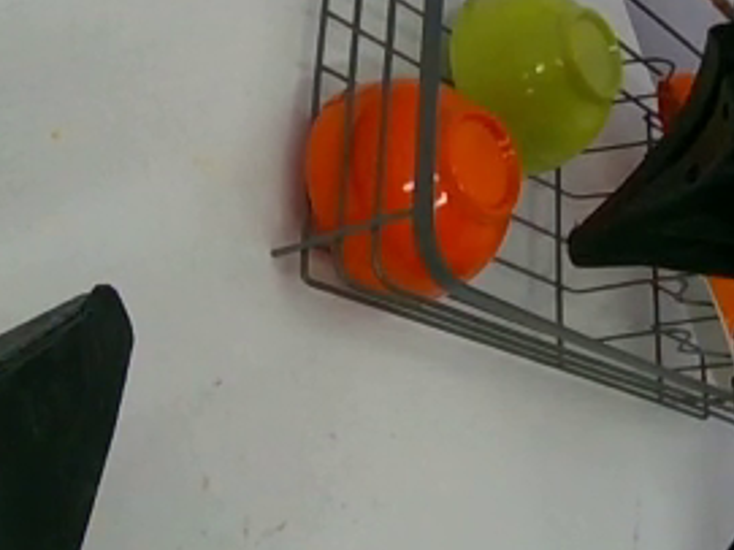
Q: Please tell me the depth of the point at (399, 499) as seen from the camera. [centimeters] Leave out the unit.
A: 51.7
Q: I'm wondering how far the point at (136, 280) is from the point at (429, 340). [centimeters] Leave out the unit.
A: 17.5
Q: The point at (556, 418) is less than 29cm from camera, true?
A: No
